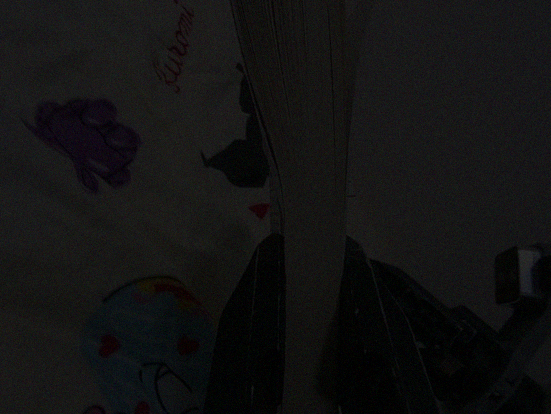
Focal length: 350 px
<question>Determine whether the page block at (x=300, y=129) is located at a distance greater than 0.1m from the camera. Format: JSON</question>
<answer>{"result": false}</answer>
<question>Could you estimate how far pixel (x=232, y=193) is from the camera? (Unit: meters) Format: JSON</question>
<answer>{"result_m": 0.353}</answer>
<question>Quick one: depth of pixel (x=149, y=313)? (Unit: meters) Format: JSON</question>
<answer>{"result_m": 0.207}</answer>
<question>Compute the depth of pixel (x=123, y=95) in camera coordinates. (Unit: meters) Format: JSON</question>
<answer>{"result_m": 0.305}</answer>
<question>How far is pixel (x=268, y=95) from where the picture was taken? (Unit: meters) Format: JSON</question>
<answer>{"result_m": 0.079}</answer>
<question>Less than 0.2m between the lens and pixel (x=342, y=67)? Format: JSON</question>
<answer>{"result": true}</answer>
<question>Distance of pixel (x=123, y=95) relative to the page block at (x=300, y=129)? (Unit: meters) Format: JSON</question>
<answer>{"result_m": 0.279}</answer>
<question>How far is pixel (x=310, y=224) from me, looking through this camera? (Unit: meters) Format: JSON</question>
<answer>{"result_m": 0.076}</answer>
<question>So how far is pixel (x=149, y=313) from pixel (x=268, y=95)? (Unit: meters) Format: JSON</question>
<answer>{"result_m": 0.172}</answer>
